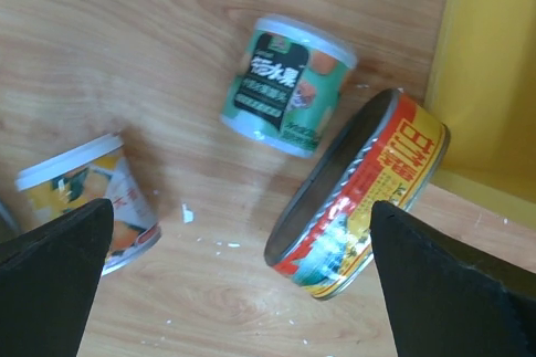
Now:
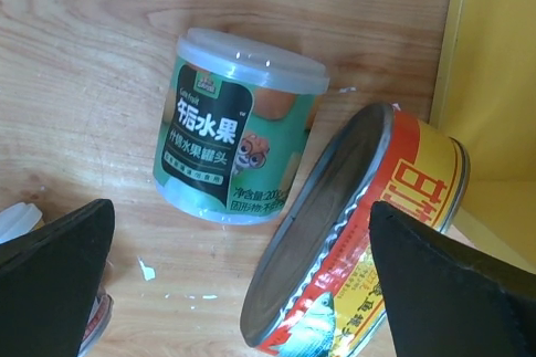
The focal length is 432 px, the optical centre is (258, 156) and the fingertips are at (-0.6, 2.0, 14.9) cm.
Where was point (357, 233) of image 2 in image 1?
[369, 169]
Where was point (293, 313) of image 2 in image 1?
[316, 229]
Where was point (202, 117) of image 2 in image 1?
[274, 66]
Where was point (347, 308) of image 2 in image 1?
[356, 229]
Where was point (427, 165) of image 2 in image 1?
[421, 126]
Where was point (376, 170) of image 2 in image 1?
[386, 124]
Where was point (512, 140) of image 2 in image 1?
[480, 137]
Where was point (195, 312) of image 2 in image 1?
[219, 257]
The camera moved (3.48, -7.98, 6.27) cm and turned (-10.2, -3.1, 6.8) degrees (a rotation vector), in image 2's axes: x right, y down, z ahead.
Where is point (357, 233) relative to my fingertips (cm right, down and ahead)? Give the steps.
Match in image 1: (369, 169)
Lens distortion: small
Without the rotation = (369, 169) rotated by (10.2, 3.1, -6.8) degrees = (392, 76)
Disparity in y = 76 - 233 = -157 px
Pixels from centre = 76 - 156 = -80 px
Depth = (focal length × move down - pixels from centre × move ahead) / disparity = (432 × (-7.98) - (-80) × 6.27) / (-157) = (-3447.36 - (-501.6)) / (-157) = -2945.76 / (-157) = 18.8 cm
Right of the camera = (x - centre x) × depth / focal length = (357 - 258) × 18.8 / 432 = 4.3 cm
Down from the camera = (y - centre y) × depth / focal length = (233 - 156) × 18.8 / 432 = 3.4 cm
From the fingertips = (right, down, depth) - fingertips = (4.3, 3.4, 18.8) - (-0.6, 2.0, 14.9) = (4.9, 1.4, 3.9) cm
If I closed now, would that point be between the fingertips? no
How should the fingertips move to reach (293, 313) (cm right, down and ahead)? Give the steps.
Match in image 1: (316, 229)
Lens distortion: small
Without the rotation = (316, 229) rotated by (10.2, 3.1, -6.8) degrees = (343, 143)
Disparity in y = 143 - 313 = -170 px
Pixels from centre = 143 - 156 = -13 px
Depth = (focal length × move down - pixels from centre × move ahead) / disparity = (432 × (-7.98) - (-13) × 6.27) / (-170) = (-3447.36 - (-81.51)) / (-170) = -3365.85 / (-170) = 19.8 cm
Right of the camera = (x - centre x) × depth / focal length = (293 - 258) × 19.8 / 432 = 1.6 cm
Down from the camera = (y - centre y) × depth / focal length = (313 - 156) × 19.8 / 432 = 7.2 cm
From the fingertips = (right, down, depth) - fingertips = (1.6, 7.2, 19.8) - (-0.6, 2.0, 14.9) = (2.2, 5.2, 4.9) cm
If I closed now, would that point be between the fingertips? no
